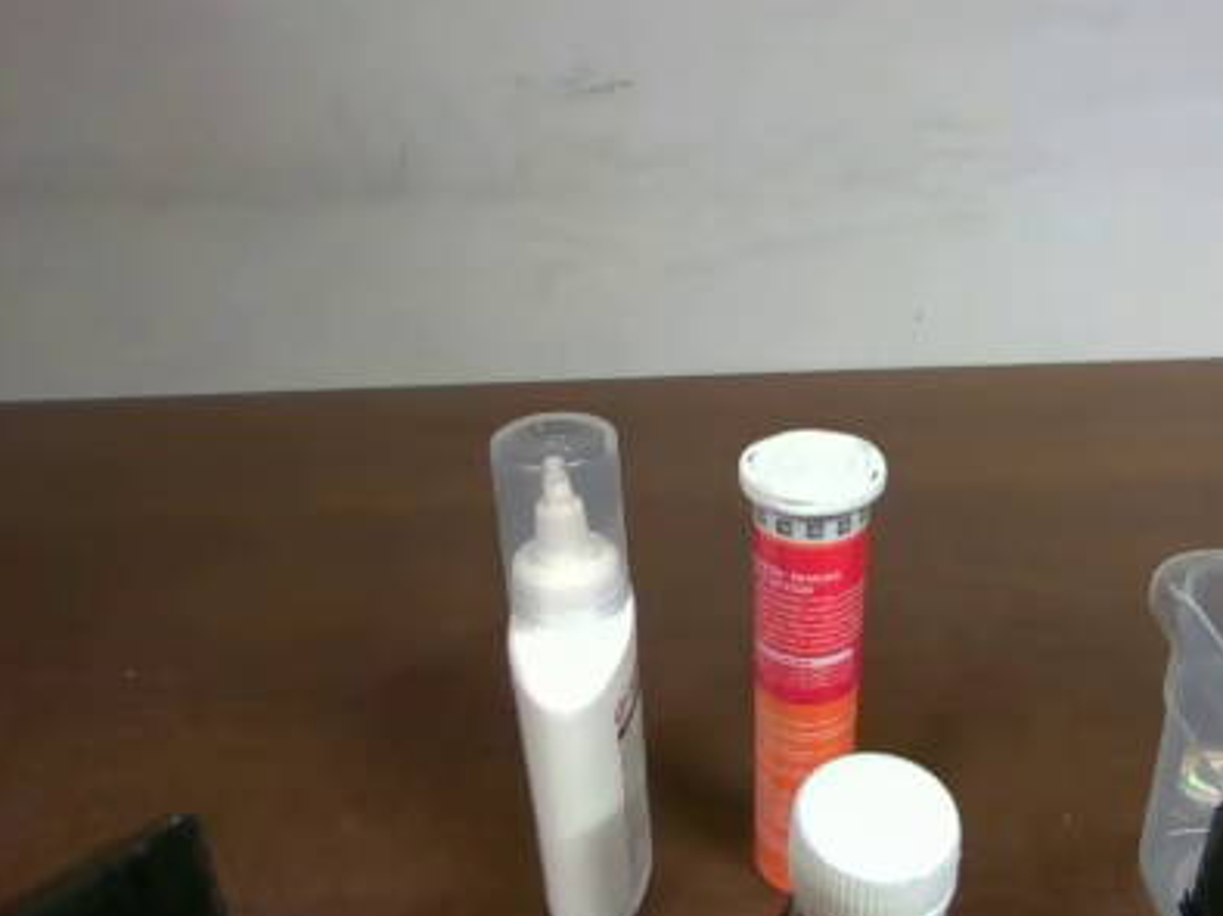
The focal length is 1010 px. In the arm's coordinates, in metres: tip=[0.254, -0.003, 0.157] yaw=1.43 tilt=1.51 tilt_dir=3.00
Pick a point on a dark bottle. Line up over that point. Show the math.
Dark bottle: at (867, 908)
Spot straight below the gripper: below the picture
Gap right in the picture ≈ 0.025 m
Gap up in the picture ≈ 0.048 m
Picture right, in the arm's axes = (cos(yaw), sin(yaw)) = (cos(1.43), sin(1.43)) = (0.140, 0.990)
Picture up, in the arm's axes = (-sin(yaw), cos(yaw)) = (-0.990, 0.140)
Move = gap right × picture right + gap up × picture up = 0.025 × (0.140, 0.990) + 0.048 × (-0.990, 0.140) = (-0.044, 0.031) m
New position = tip + move = (0.254, -0.003) + (-0.044, 0.031) = (0.210, 0.028) m
Distance to move = √((-0.044)² + 0.031²) = 0.054 m
Already lined up (within 0.02 m)? 0.054 ≥ 0.02, so no
